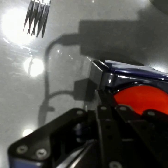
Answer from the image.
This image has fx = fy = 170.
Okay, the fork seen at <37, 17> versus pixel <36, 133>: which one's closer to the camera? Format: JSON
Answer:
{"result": "pixel <36, 133>"}
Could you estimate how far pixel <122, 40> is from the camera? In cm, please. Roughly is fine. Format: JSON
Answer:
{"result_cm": 25}
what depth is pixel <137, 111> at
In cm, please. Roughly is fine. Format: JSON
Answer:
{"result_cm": 16}
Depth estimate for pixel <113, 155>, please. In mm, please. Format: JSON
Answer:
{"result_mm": 74}
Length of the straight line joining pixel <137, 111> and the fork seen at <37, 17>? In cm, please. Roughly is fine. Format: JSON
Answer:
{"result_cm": 17}
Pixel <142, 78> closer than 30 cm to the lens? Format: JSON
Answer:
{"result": true}
